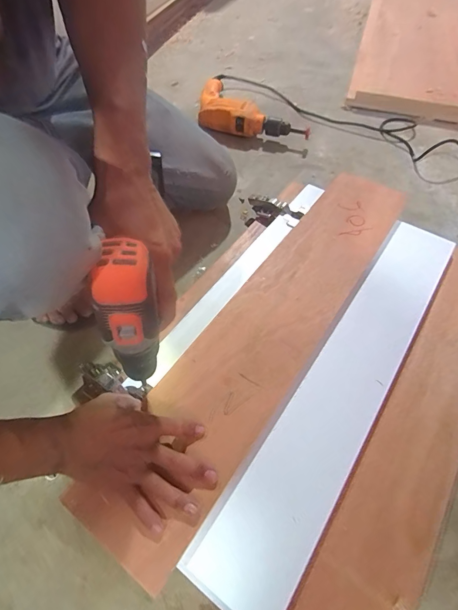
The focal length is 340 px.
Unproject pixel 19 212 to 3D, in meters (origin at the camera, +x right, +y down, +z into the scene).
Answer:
(-0.111, -0.049, 0.180)

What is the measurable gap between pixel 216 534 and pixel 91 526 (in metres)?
0.13

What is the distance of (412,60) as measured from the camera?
3.462 ft

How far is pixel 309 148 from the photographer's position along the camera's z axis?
0.82 metres

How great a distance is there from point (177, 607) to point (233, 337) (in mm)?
301

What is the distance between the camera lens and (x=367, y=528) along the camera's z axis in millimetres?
375

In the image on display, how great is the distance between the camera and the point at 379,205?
622mm

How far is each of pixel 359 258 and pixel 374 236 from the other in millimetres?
61

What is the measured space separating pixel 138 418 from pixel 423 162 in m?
0.82

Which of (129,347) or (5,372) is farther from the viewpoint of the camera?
(5,372)

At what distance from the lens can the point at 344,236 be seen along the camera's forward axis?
22.67 inches

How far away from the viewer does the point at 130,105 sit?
292 millimetres

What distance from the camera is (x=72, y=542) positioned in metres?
0.38

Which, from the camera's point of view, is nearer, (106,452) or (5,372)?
(106,452)

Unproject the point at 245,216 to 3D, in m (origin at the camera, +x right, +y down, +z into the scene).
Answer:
(0.034, -0.178, 0.687)

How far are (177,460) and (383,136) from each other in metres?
0.89

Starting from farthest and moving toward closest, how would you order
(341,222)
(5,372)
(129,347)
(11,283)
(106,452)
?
(341,222) → (5,372) → (106,452) → (129,347) → (11,283)

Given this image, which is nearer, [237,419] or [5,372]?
[237,419]

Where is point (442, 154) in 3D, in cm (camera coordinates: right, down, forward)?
(49.9, -35.2, 80.3)

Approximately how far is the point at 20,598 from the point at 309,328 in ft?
1.46

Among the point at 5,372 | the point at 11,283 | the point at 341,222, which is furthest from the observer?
the point at 341,222

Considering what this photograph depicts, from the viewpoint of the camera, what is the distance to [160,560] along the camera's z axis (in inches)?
12.96

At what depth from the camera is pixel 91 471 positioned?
341 millimetres
